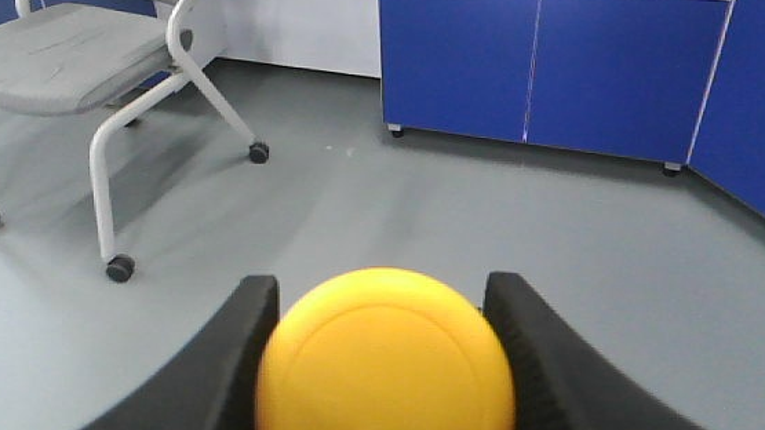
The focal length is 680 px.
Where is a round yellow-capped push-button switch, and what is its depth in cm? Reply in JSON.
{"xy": [386, 387], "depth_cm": 9.7}
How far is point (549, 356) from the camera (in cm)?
8.9
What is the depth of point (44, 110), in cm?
139.9
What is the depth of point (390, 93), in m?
1.877
